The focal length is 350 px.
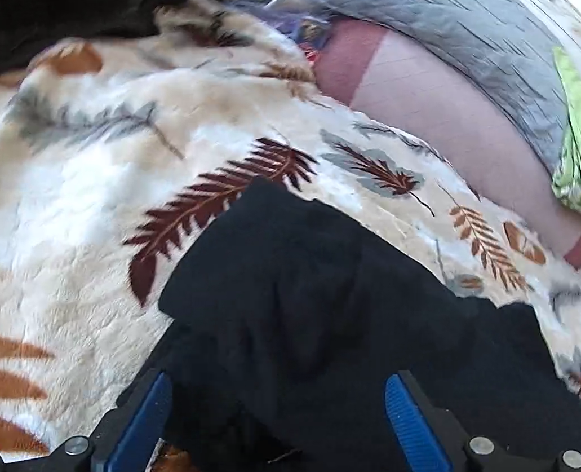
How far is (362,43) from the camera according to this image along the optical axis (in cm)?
56.2

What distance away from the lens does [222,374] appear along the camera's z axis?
0.124 m

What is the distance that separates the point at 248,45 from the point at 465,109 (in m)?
0.406

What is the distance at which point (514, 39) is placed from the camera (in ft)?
1.633

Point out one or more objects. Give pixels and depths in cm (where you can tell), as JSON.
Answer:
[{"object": "black pants", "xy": [338, 309]}, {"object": "grey pillow", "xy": [439, 16], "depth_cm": 49.1}, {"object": "leaf-patterned blanket", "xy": [27, 242], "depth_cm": 12.8}]

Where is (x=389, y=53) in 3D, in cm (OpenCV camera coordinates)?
(18.0, -34.0, 55.8)

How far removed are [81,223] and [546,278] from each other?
1.945 feet

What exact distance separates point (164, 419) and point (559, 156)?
2.487 ft

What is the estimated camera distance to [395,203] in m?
0.337

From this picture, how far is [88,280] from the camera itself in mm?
132

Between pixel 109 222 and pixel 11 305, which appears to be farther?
pixel 109 222

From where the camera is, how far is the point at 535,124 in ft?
1.739

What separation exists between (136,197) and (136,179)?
0.047 ft

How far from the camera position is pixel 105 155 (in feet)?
0.619

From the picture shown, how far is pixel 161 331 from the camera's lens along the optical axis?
0.442ft

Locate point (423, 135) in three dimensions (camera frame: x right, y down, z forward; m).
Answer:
(0.247, -0.193, 0.598)

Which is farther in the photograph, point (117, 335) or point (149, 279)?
point (149, 279)

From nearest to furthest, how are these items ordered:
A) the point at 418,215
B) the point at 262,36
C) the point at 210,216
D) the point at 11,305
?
the point at 11,305 → the point at 210,216 → the point at 418,215 → the point at 262,36
